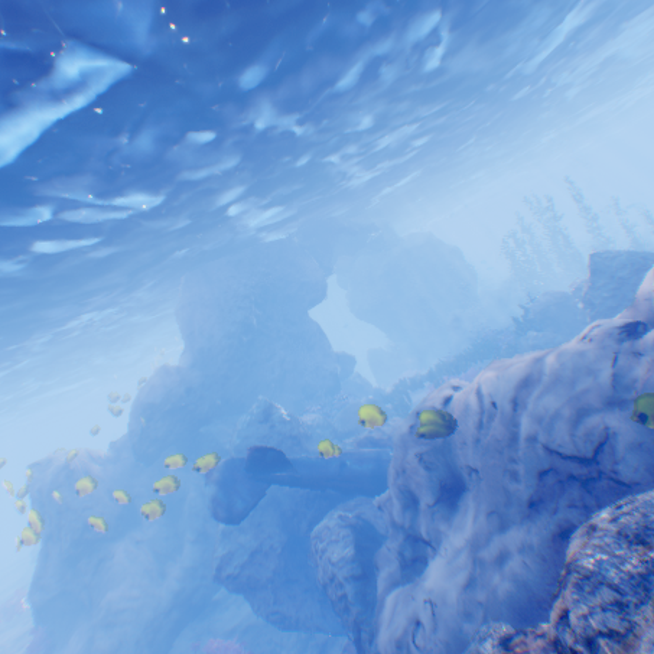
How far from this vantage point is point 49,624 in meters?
19.7

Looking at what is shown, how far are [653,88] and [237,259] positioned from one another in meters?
44.3

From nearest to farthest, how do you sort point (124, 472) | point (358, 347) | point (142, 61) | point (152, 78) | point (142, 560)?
point (142, 61) < point (152, 78) < point (142, 560) < point (124, 472) < point (358, 347)

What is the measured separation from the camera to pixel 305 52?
35.1ft

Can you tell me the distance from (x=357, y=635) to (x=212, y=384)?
13.9 metres

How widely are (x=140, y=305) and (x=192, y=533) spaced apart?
14.0 m

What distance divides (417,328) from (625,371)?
31.4m

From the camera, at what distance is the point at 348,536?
12.4 metres

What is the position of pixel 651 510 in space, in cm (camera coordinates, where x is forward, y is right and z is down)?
(488, 311, 173)

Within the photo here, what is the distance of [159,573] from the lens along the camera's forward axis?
60.6 feet

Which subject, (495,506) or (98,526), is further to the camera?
(98,526)

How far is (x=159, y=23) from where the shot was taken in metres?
7.66

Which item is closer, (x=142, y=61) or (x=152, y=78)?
(x=142, y=61)

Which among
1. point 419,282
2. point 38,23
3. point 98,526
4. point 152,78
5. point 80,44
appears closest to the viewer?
point 38,23

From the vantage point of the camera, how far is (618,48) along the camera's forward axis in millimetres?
24152

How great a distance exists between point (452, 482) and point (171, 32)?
1027 cm

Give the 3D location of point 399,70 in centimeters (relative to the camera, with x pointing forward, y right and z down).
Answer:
(1409, 228, -820)

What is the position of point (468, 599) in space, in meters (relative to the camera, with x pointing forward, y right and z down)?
(7.93, 2.19, 4.24)

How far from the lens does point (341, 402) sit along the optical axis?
2520 centimetres

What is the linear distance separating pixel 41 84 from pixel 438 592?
11167 mm

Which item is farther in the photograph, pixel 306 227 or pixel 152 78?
pixel 306 227

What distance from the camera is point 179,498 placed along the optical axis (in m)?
20.8

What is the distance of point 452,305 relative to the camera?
39428 mm
